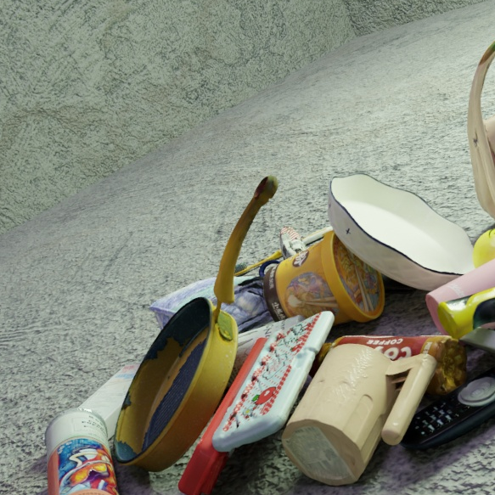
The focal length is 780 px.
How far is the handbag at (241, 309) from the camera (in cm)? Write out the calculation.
Endpoints: (149, 306), (267, 303)
True size ≈ 15.9 cm
Size in the image = √((267 − 149)² + (306 − 303)²) = 118 px
Depth = focal length × true size ÷ size in the image = 780 × 15.9 ÷ 118 = 105.1 cm
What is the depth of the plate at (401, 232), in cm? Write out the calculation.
Endpoints: (331, 179), (467, 272)
True size ≈ 19.9 cm
Size in the image = √((467 − 331)² + (272 − 179)²) = 165 px
Depth = focal length × true size ÷ size in the image = 780 × 19.9 ÷ 165 = 94.1 cm
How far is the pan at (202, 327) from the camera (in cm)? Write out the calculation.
Endpoints: (277, 182), (118, 462)
True size ≈ 33.7 cm
Size in the image = √((277 − 118)² + (462 − 182)²) = 322 px
Depth = focal length × true size ÷ size in the image = 780 × 33.7 ÷ 322 = 81.6 cm
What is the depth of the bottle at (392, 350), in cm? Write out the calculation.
Endpoints: (317, 362), (466, 362)
True size ≈ 15.0 cm
Size in the image = 466 − 317 = 149 px
Depth = focal length × true size ÷ size in the image = 780 × 15.0 ÷ 149 = 78.5 cm
